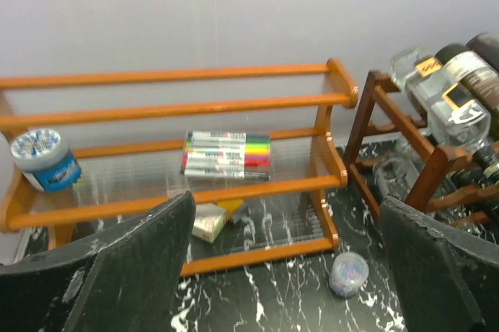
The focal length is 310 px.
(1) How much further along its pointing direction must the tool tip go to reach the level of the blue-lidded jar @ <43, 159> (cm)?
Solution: 18.6 cm more.
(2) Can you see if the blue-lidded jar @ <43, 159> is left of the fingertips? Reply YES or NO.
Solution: YES
